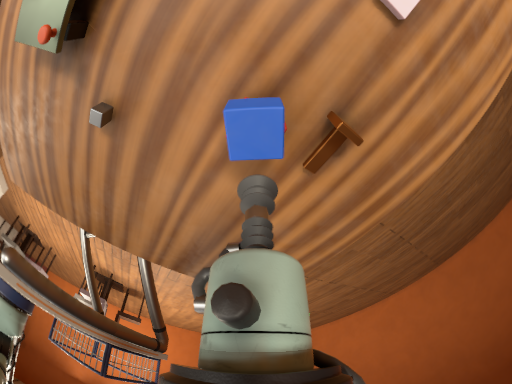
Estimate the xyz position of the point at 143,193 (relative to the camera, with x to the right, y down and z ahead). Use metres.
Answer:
(-0.181, 0.002, 0.295)

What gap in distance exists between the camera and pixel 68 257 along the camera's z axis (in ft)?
7.251

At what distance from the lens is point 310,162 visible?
0.245m

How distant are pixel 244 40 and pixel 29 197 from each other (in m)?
2.965

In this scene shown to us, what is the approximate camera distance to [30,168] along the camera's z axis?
0.828 feet

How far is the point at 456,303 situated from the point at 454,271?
52.7 cm

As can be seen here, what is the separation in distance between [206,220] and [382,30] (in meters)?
0.365

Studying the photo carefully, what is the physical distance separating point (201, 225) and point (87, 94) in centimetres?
27.6

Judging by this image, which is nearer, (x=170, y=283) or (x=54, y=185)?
(x=54, y=185)

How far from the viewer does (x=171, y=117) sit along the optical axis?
217 millimetres

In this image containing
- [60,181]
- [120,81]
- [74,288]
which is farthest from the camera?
[74,288]

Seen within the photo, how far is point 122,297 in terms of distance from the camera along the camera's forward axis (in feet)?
10.114

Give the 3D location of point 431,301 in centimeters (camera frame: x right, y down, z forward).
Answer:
(283.8, 177.1, 209.0)

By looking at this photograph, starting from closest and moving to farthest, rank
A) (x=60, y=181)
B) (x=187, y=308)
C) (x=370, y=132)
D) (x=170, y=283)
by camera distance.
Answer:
(x=370, y=132) → (x=60, y=181) → (x=170, y=283) → (x=187, y=308)

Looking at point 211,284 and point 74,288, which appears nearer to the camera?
point 211,284

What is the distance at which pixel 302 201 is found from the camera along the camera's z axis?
301 millimetres

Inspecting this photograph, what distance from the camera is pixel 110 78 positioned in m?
0.176

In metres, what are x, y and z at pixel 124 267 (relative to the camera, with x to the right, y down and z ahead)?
(-1.668, 0.958, 2.097)

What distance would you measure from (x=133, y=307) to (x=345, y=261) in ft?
14.580

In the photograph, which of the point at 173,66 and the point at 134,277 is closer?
the point at 173,66

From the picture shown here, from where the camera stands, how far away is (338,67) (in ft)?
0.580

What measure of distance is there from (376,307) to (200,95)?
14.131 ft

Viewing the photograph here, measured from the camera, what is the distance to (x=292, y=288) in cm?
6.2
